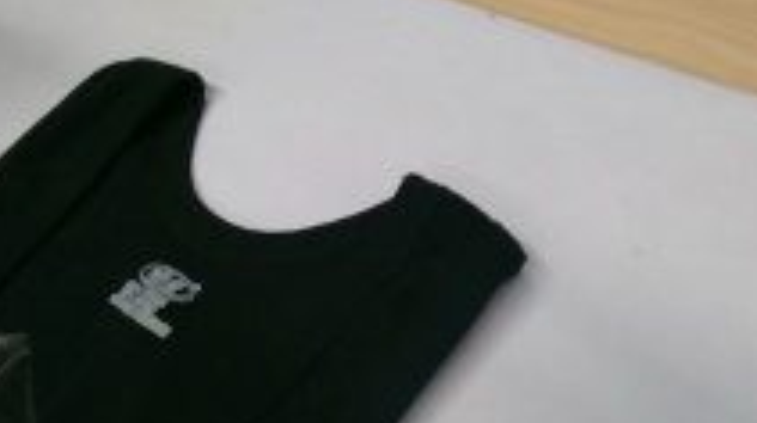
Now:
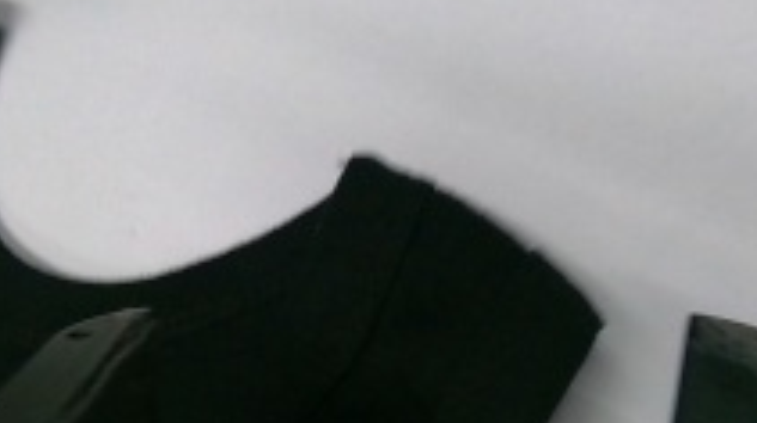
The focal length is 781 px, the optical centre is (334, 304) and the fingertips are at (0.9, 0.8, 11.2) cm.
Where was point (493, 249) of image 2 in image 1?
[475, 219]
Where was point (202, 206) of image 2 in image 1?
[321, 198]
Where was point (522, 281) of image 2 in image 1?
[487, 235]
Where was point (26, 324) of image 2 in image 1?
[219, 250]
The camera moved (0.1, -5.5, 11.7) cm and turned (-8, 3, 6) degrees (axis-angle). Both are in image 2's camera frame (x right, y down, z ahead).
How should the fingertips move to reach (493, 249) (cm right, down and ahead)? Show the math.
Same point in image 1: (475, 219)
Lens distortion: small
Without the rotation = (475, 219) rotated by (8, -3, -6) degrees = (421, 95)
Disparity in y = 95 − 249 = -154 px
Pixels from centre = 95 − 304 = -209 px
Depth = (focal length × move down − pixels from centre × move ahead) ÷ disparity = (781 × (-5.5) − (-209) × 11.7) ÷ (-154) = (-4295.5 − (-2445.3)) ÷ (-154) = -1850.2 ÷ (-154) = 12.0 cm
Right of the camera = (x − centre x) × depth ÷ focal length = (493 − 334) × 12.0 ÷ 781 = 2.4 cm
Down from the camera = (y − centre y) × depth ÷ focal length = (249 − 304) × 12.0 ÷ 781 = -0.8 cm
From the fingertips = (right, down, depth) − fingertips = (2.4, -0.8, 12.0) − (0.9, 0.8, 11.2) = (1.5, -1.6, 0.8) cm
Between the fingers? maybe
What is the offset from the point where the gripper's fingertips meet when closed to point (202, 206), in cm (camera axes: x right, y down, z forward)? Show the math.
Same point in image 1: (321, 198)
Lens distortion: small
Without the rotation = (321, 198) rotated by (8, -3, -6) degrees = (262, 88)
Disparity in y = 88 − 206 = -118 px
Pixels from centre = 88 − 304 = -216 px
Depth = (focal length × move down − pixels from centre × move ahead) ÷ disparity = (781 × (-5.5) − (-216) × 11.7) ÷ (-118) = (-4295.5 − (-2527.2)) ÷ (-118) = -1768.3 ÷ (-118) = 15.0 cm
Right of the camera = (x − centre x) × depth ÷ focal length = (202 − 334) × 15.0 ÷ 781 = -2.5 cm
Down from the camera = (y − centre y) × depth ÷ focal length = (206 − 304) × 15.0 ÷ 781 = -1.9 cm
From the fingertips = (right, down, depth) − fingertips = (-2.5, -1.9, 15.0) − (0.9, 0.8, 11.2) = (-3.4, -2.7, 3.8) cm
Between the fingers? no
